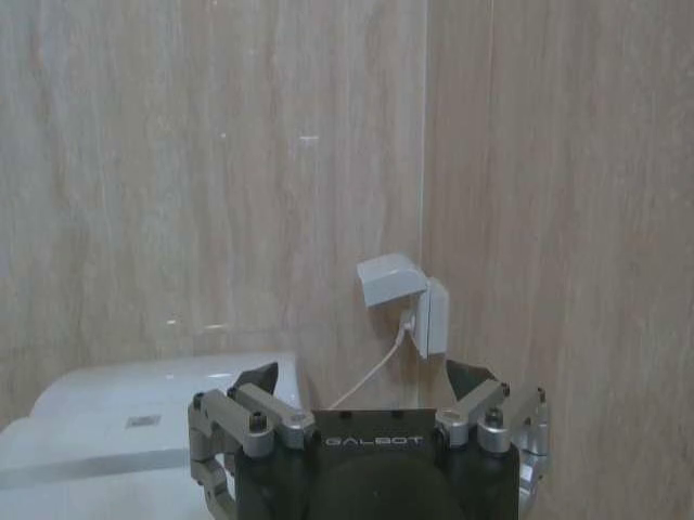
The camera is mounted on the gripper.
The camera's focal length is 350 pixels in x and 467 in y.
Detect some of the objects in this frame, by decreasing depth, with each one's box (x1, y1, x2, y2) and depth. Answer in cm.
1. white power cord: [327, 311, 414, 410]; 65.9 cm
2. white electrical outlet: [358, 253, 449, 359]; 61.1 cm
3. white toilet: [0, 353, 308, 520]; 46.2 cm

